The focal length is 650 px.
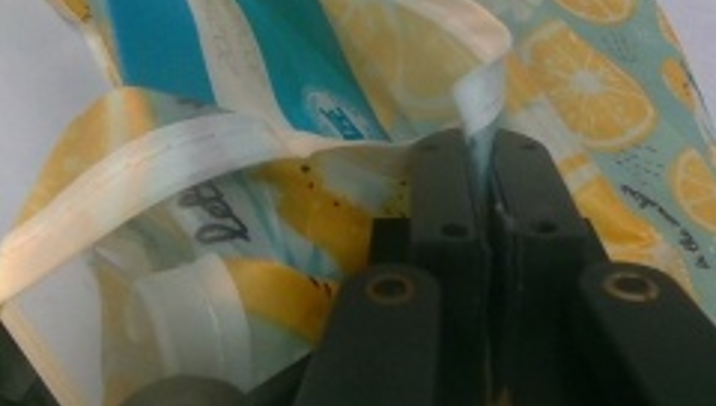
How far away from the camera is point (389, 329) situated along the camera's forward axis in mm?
66

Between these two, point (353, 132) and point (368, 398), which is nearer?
point (368, 398)

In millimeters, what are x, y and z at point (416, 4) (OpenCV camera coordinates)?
(11, -38, 122)

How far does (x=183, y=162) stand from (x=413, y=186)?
31 millimetres

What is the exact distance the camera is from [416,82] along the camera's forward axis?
0.126 metres

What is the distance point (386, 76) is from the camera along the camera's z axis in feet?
0.413

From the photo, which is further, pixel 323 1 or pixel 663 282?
pixel 323 1

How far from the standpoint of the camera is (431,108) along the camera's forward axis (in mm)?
126

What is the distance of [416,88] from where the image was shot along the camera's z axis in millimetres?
126

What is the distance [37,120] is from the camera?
365 millimetres

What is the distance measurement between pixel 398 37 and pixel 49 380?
0.314 m

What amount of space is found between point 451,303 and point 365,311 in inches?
0.65

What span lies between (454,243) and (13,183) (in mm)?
349

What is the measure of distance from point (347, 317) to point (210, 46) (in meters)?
0.045

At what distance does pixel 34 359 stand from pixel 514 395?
34.2 cm

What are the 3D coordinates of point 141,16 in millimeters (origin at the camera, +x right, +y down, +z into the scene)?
(-28, -25, 86)

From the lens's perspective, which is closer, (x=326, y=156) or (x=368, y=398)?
(x=368, y=398)

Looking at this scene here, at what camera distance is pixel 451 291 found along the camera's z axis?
3.17 inches

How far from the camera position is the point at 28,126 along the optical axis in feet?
1.203

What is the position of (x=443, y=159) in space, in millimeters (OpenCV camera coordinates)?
(14, -7, 102)

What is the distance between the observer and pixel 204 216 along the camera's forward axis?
3.61 inches
